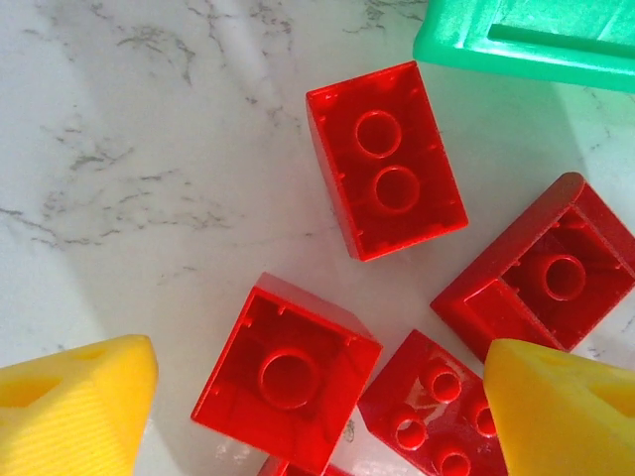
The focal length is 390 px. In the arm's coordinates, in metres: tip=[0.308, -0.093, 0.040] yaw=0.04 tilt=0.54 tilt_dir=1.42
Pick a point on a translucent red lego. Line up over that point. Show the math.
Translucent red lego: pixel (384, 164)
Spot straight below the gripper: (318, 351)
Error right in the picture ≈ 0.018 m
Error up in the picture ≈ 0.050 m
Picture right, in the arm's axes = (cos(yaw), sin(yaw)) = (cos(0.04), sin(0.04)) = (0.999, 0.040)
Picture up, in the arm's axes = (-sin(yaw), cos(yaw)) = (-0.040, 0.999)
Move = error right * picture right + error up * picture up = 0.018 * (0.999, 0.040) + 0.050 * (-0.040, 0.999) = (0.016, 0.051) m
Goal = tip + move = (0.308, -0.093) + (0.016, 0.051) = (0.324, -0.042) m
Length of the move = sqrt(0.016^2 + 0.051^2) = 0.053 m
Lined up already (within 0.02 m)? 0.053 >= 0.02, so no
